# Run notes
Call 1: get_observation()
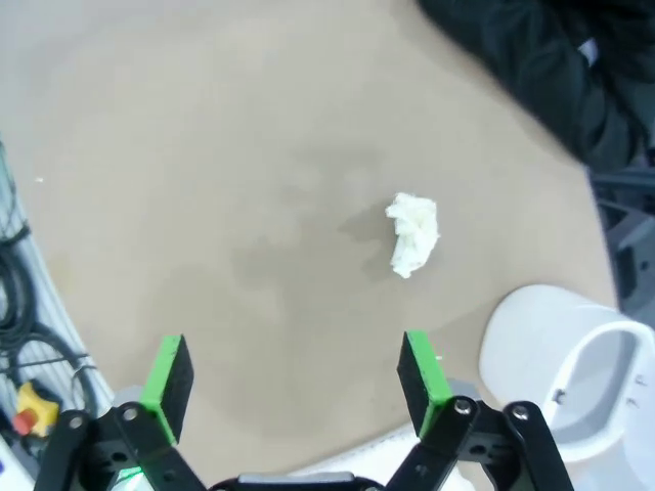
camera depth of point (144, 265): 35 cm
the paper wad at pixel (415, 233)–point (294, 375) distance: 19 cm
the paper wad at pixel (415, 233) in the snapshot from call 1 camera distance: 34 cm
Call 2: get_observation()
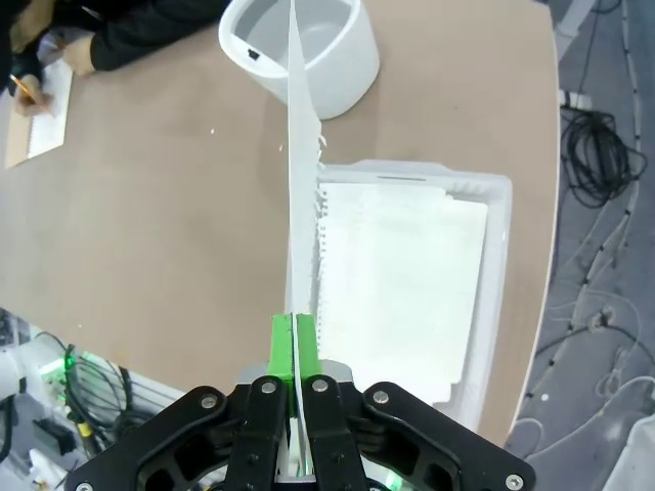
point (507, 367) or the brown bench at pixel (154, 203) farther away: the brown bench at pixel (154, 203)
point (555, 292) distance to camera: 115 cm
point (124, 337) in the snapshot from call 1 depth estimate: 36 cm
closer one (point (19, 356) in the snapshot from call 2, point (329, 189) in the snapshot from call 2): point (329, 189) in the snapshot from call 2
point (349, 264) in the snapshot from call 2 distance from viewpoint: 43 cm
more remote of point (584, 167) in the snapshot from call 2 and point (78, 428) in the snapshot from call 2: point (584, 167) in the snapshot from call 2
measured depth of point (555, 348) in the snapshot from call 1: 25 cm
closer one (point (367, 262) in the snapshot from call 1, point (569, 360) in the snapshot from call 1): point (569, 360) in the snapshot from call 1
